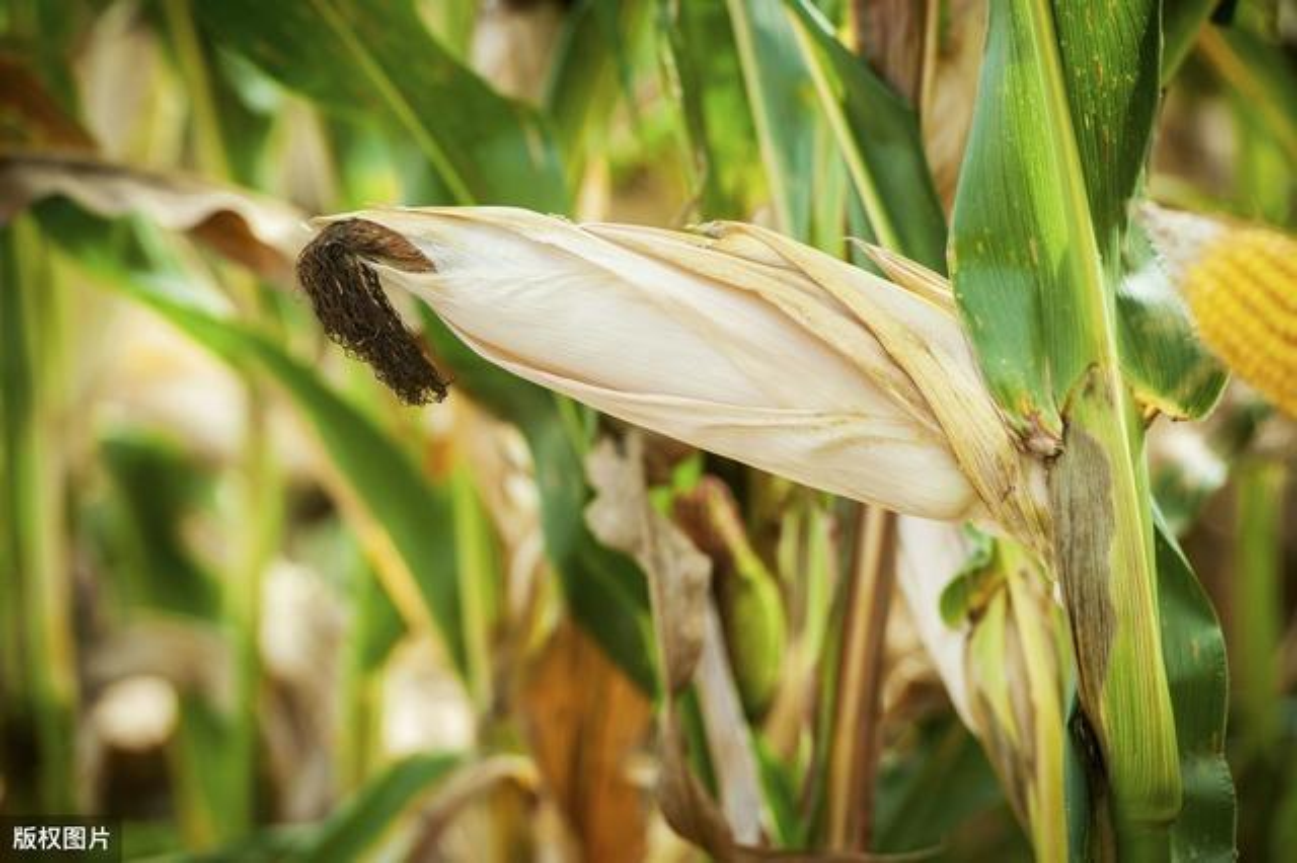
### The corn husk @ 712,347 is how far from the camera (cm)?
About 66.7 cm

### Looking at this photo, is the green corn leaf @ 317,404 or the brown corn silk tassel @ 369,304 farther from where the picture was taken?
The green corn leaf

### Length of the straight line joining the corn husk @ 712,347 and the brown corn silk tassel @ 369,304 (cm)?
About 11.1 cm

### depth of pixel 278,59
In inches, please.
About 36.7 in

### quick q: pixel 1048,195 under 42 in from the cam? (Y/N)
Y

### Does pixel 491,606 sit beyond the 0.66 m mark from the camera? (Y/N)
Y

